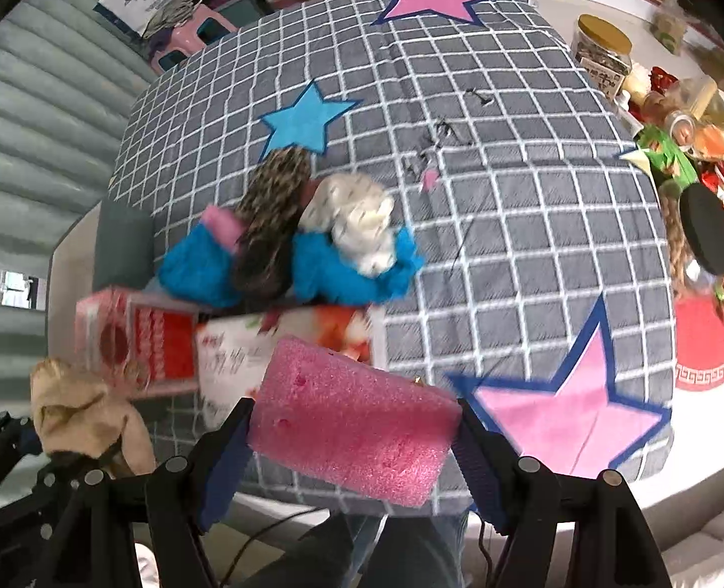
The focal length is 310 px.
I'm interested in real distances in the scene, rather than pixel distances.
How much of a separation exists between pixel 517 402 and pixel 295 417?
193mm

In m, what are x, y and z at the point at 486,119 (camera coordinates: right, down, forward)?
(0.126, -0.179, 0.260)

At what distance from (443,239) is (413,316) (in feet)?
0.233

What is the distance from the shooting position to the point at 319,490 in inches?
9.21

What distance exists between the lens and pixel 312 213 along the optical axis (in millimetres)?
210

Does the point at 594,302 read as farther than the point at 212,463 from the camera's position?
Yes

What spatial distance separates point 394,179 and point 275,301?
0.503 feet

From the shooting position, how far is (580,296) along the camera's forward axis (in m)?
0.216

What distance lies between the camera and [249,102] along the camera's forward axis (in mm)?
344

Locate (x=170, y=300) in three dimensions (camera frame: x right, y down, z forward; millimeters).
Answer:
(-152, 3, 211)

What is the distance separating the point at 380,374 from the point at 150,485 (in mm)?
84

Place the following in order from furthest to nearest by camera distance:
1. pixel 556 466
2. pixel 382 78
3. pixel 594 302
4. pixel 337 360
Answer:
pixel 382 78, pixel 594 302, pixel 556 466, pixel 337 360

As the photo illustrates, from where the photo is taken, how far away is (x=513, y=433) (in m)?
0.208

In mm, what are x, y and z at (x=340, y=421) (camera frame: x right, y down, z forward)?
(-7, 44, 99)

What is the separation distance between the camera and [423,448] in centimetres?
9.7

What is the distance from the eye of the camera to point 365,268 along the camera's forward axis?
0.201m

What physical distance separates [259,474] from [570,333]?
312mm

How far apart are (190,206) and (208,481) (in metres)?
0.363

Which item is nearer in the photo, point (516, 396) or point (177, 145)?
point (516, 396)

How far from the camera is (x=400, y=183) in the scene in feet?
0.886

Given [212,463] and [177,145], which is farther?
[177,145]

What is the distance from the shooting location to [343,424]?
0.324ft

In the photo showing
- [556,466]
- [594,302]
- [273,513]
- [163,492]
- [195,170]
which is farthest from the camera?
[273,513]
